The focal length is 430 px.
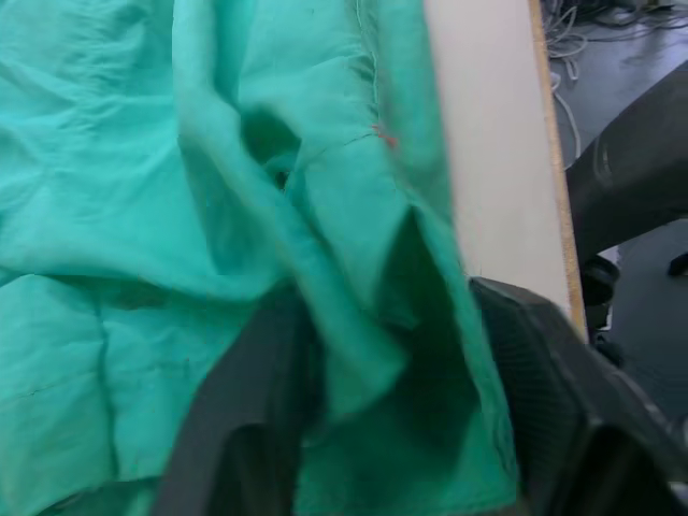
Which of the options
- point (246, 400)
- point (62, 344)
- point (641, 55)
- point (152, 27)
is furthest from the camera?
point (641, 55)

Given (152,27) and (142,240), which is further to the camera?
(152,27)

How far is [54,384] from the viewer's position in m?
0.086

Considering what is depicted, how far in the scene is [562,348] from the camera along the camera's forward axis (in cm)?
6.5

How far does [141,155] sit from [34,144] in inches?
1.33

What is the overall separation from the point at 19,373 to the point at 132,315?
0.079 feet

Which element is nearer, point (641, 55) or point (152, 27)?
point (152, 27)

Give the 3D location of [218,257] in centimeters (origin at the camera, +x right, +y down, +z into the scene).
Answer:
(-2.9, 0.0, 9.8)

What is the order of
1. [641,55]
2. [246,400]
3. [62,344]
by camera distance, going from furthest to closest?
[641,55] > [62,344] > [246,400]

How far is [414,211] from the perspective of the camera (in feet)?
0.228

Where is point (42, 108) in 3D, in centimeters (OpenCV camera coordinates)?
(-9.9, -4.9, 13.7)

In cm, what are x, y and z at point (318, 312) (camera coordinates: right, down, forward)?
(-0.4, 0.9, 7.2)

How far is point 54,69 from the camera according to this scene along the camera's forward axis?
0.465 feet

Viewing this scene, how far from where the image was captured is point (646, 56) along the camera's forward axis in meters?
0.942

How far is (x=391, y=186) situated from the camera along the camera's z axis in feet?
0.234

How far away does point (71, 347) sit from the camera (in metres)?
0.092

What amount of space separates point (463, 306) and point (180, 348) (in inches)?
2.52

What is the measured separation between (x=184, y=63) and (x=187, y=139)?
0.079 ft

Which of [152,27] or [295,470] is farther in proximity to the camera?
[152,27]

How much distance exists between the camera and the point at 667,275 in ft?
2.642

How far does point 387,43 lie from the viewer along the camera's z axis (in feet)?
0.381

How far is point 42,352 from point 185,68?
72 mm
